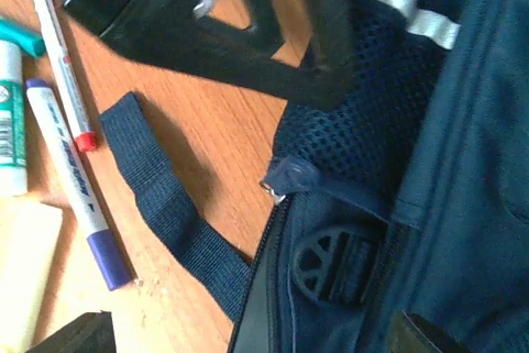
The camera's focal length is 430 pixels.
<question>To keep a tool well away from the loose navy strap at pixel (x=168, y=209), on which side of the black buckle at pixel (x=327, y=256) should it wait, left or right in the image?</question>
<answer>right</answer>
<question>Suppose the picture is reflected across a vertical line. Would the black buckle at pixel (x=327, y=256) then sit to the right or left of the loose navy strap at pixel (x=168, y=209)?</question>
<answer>left</answer>
